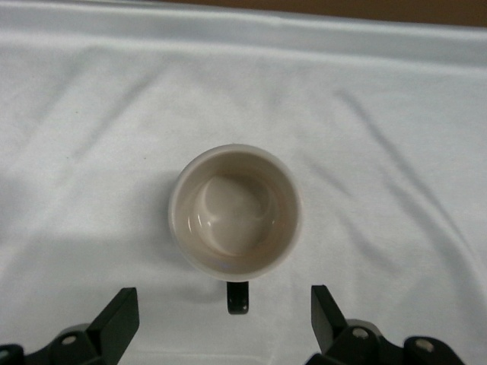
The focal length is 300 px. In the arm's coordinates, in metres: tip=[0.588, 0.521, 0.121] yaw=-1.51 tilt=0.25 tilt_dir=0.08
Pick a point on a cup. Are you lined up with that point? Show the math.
Cup: pixel (236, 213)
Going straight down, the gripper lands at: (230, 276)
Offset right in the picture ≈ 0.003 m
Offset up in the picture ≈ 0.047 m
Picture right, in the arm's axes = (cos(yaw), sin(yaw)) = (cos(-1.51), sin(-1.51)) = (0.061, -0.998)
Picture up, in the arm's axes = (-sin(yaw), cos(yaw)) = (0.998, 0.061)
Move = offset right * picture right + offset up * picture up = 0.003 * (0.061, -0.998) + 0.047 * (0.998, 0.061) = (0.047, 0.000) m
New position = tip + move = (0.588, 0.521) + (0.047, 0.000) = (0.635, 0.521) m
Length of the move = sqrt(0.047^2 + 0.000^2) = 0.047 m
Lined up (within 0.02 m)? 0.047 >= 0.02, so no
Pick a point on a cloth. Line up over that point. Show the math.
Cloth: pixel (119, 90)
Going straight down, the gripper lands at: (230, 276)
Offset right in the picture ≈ -0.112 m
Offset up in the picture ≈ 0.170 m
Picture right, in the arm's axes = (cos(yaw), sin(yaw)) = (cos(-1.51), sin(-1.51)) = (0.061, -0.998)
Picture up, in the arm's axes = (-sin(yaw), cos(yaw)) = (0.998, 0.061)
Move = offset right * picture right + offset up * picture up = -0.112 * (0.061, -0.998) + 0.170 * (0.998, 0.061) = (0.163, 0.122) m
New position = tip + move = (0.588, 0.521) + (0.163, 0.122) = (0.751, 0.643) m
Length of the move = sqrt(0.163^2 + 0.122^2) = 0.204 m
Lined up before the move (within 0.02 m)? 0.204 >= 0.02, so no
